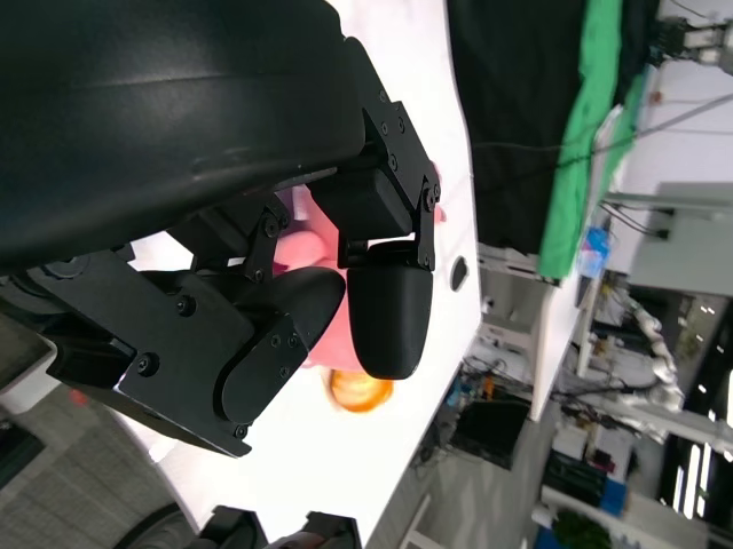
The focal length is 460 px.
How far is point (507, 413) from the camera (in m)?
2.664
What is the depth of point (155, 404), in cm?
7.9
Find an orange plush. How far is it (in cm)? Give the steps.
Location: (361, 390)
Edges: (326, 383), (387, 401)
Size in the image = √((387 − 326)² + (401 − 383)²) = 64 px
True size ≈ 6.9 cm
Distance from the camera = focal length × true size / size in the image = 460 × 6.9 / 64 = 49.6 cm
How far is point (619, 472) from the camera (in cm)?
451.9
